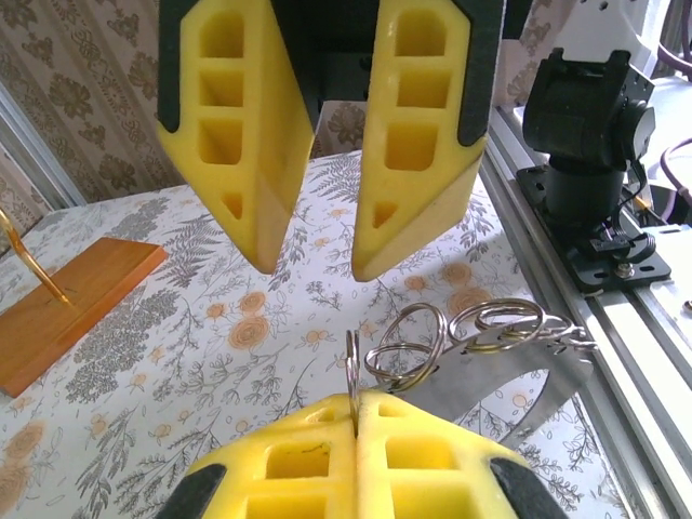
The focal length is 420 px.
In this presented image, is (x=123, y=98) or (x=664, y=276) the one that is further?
(x=123, y=98)

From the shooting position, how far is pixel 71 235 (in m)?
0.638

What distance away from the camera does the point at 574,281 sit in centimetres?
35.2

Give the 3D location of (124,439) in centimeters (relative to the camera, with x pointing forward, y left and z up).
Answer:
(33.1, 17.8, -14.2)

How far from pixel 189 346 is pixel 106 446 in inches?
4.01

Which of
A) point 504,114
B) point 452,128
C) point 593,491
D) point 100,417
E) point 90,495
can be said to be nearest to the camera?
point 452,128

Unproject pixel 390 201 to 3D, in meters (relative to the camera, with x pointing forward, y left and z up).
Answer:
(0.090, -0.009, 0.012)

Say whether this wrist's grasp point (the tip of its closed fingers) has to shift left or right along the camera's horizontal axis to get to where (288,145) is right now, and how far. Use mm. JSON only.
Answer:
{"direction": "left", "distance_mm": 19}

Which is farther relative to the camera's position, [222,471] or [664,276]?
[664,276]

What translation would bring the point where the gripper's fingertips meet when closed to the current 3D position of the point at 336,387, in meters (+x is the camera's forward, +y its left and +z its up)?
(0.231, 0.012, -0.064)

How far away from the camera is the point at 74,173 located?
74.6cm

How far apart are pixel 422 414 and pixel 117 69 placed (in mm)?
731

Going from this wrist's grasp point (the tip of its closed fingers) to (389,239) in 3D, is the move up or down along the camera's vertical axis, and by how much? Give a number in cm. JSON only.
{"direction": "up", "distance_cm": 3.9}

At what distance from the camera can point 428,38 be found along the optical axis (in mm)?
92

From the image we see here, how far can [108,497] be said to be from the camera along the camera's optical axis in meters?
0.296

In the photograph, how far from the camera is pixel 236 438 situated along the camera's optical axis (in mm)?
310

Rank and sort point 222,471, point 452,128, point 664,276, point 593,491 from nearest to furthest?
point 222,471
point 452,128
point 593,491
point 664,276

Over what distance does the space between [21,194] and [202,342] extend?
1.777ft

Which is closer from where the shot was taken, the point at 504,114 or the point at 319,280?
the point at 319,280

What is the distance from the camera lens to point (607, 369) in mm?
289

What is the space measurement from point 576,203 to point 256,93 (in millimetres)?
356

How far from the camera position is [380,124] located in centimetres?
8.9

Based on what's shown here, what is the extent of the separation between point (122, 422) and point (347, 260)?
9.82 inches

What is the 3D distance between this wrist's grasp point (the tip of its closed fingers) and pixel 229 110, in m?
0.074

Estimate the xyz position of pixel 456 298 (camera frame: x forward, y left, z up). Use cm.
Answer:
(36.9, -9.4, -3.4)

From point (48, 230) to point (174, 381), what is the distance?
1.548 ft

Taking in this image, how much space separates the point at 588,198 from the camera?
36.3 centimetres
